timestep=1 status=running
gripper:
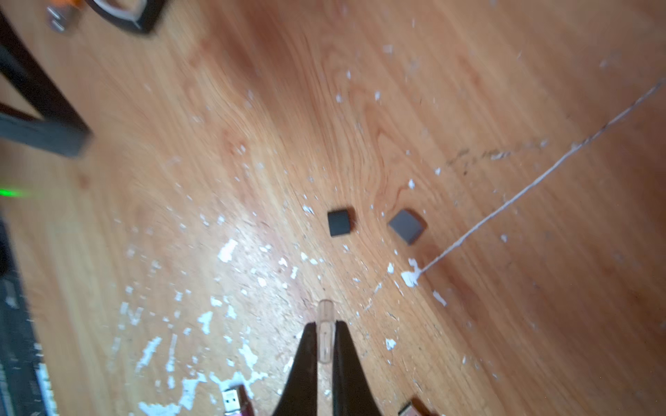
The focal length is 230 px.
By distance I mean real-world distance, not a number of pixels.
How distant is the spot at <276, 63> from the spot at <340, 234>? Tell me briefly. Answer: Close to 14.1 centimetres.
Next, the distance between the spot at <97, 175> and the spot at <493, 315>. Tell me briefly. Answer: It comes to 35.4 centimetres.
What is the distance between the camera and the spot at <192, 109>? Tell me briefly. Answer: That's 21.0 centimetres.
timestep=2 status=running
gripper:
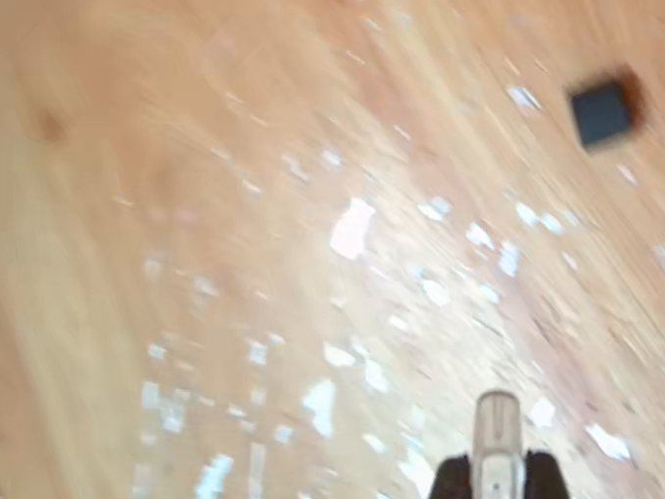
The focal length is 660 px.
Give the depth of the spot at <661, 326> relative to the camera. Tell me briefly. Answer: Its depth is about 16.9 centimetres.
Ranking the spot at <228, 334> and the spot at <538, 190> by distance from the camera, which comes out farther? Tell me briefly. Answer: The spot at <228, 334> is the more distant one.
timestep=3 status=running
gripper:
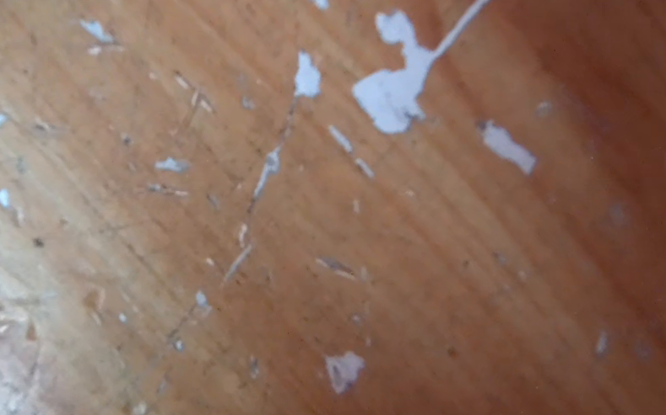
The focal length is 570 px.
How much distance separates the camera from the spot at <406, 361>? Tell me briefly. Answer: Looks like 10.3 centimetres.
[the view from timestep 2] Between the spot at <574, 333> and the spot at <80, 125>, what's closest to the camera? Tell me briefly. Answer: Pretty sure it's the spot at <574, 333>.
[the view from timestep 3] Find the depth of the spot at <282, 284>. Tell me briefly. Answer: Approximately 9.5 centimetres.
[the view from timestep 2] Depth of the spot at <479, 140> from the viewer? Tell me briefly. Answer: It's roughly 20.1 centimetres from the lens.
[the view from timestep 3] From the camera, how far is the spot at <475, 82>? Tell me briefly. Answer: Approximately 9.7 centimetres.
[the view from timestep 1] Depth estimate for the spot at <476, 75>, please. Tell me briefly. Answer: 15.6 centimetres, roughly.
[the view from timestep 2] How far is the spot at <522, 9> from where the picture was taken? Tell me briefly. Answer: Close to 18.8 centimetres.
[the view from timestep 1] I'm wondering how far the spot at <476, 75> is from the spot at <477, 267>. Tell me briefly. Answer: Around 11.8 centimetres.
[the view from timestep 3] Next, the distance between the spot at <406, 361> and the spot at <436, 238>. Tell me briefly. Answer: That's roughly 2.1 centimetres.
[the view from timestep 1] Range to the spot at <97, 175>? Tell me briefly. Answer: 23.1 centimetres, roughly.
